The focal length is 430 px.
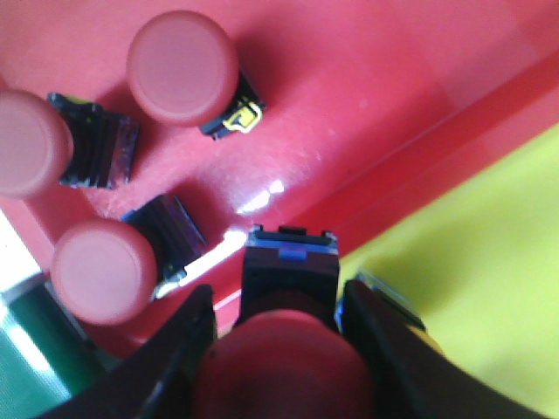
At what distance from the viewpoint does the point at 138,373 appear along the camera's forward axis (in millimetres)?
75

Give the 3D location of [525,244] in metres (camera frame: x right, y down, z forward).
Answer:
(0.126, 0.023, 0.220)

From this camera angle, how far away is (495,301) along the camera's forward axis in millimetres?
224

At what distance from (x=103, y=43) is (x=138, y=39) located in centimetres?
9.2

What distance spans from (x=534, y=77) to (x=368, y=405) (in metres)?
0.181

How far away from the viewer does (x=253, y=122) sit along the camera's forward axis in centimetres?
18.5

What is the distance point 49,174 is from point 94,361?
0.083 m

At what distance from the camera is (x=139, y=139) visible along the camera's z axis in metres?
0.227

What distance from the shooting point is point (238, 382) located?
0.249 ft

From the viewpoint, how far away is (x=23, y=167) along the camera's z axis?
0.506ft

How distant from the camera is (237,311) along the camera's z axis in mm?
200

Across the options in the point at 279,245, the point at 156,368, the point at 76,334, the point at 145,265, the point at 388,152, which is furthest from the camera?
the point at 388,152

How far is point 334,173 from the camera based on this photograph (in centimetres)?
22.0

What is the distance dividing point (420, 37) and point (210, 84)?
12.0cm

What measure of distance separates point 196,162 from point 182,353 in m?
0.154

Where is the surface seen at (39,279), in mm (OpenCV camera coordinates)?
(-98, 33, 180)

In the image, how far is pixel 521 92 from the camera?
0.634 ft

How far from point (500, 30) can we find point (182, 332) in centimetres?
20.5

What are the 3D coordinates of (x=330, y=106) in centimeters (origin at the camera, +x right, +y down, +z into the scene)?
(2.7, -4.7, 21.7)

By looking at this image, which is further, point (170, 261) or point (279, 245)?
point (170, 261)

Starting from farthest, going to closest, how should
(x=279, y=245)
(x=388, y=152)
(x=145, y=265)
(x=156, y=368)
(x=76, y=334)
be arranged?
1. (x=388, y=152)
2. (x=76, y=334)
3. (x=145, y=265)
4. (x=279, y=245)
5. (x=156, y=368)

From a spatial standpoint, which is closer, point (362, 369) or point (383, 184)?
point (362, 369)

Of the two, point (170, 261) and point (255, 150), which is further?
point (255, 150)
